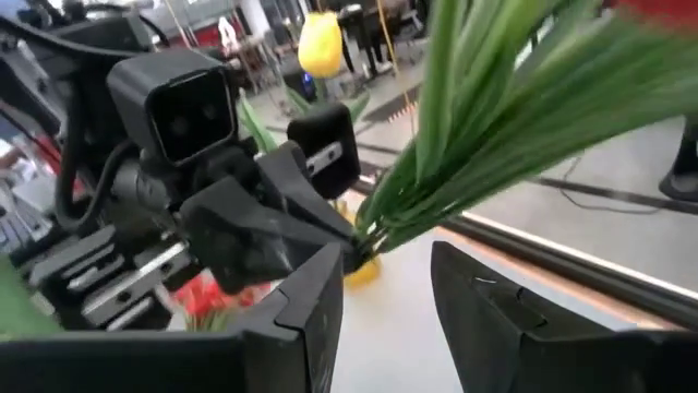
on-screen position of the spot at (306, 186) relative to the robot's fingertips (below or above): above
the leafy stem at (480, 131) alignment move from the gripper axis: right 1.0 inches, up 1.5 inches
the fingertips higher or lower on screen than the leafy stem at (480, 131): lower
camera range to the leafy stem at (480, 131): 4.0 inches
